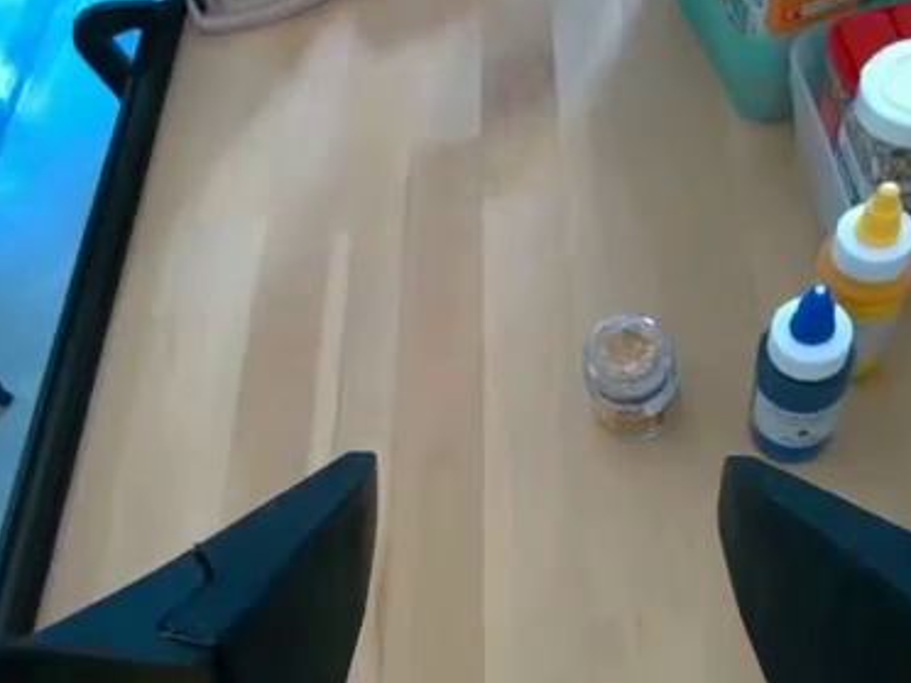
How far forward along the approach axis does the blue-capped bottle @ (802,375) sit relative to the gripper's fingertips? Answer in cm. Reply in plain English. To be level with the blue-capped bottle @ (802,375), the gripper must still advance 16.2 cm.
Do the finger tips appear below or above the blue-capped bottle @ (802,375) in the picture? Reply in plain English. The finger tips appear below the blue-capped bottle @ (802,375) in the picture.
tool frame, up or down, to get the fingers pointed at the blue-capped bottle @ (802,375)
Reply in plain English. To aim directly at the blue-capped bottle @ (802,375), the end effector must shift, in its own frame, down.
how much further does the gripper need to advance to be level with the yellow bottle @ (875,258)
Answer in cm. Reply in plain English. For the fingertips to be even with the yellow bottle @ (875,258), the arm must advance 18.0 cm.
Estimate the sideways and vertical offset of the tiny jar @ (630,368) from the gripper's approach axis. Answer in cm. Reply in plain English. In gripper coordinates, pointing the fingers straight at the tiny jar @ (630,368) calls for a shift of 5.5 cm right and 6.4 cm down.
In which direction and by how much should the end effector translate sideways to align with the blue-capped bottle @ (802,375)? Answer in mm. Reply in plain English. The left/right gap between the gripper fingers and the blue-capped bottle @ (802,375) measures 105 mm right.
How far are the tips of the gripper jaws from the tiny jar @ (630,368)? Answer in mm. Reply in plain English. The separation between the fingertips and the tiny jar @ (630,368) measures 226 mm.
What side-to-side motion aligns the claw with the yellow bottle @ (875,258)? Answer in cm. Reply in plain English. The sideways correction needed to align the end effector with the yellow bottle @ (875,258) is 13.3 cm right.
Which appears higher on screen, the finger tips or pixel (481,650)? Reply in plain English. The finger tips are higher in the photo.
